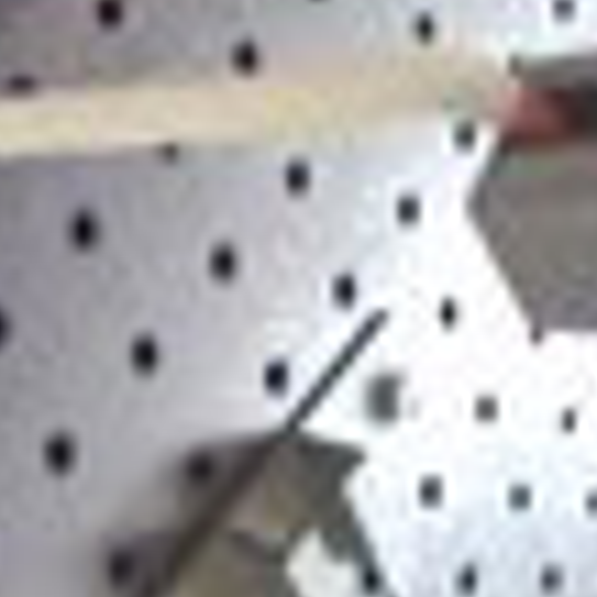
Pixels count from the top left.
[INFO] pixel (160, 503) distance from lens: 9.8 inches
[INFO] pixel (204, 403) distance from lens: 10.0 inches
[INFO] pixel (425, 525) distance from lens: 11.7 inches
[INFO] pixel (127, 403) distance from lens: 9.6 inches
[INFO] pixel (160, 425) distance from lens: 9.7 inches
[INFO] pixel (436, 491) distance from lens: 11.8 inches
